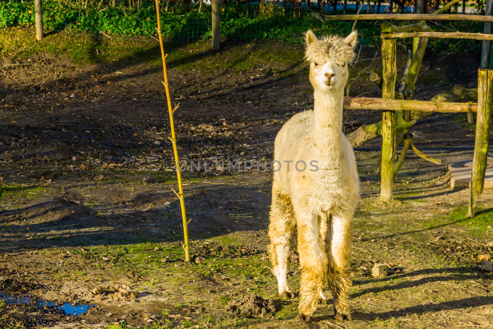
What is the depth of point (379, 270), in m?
11.820
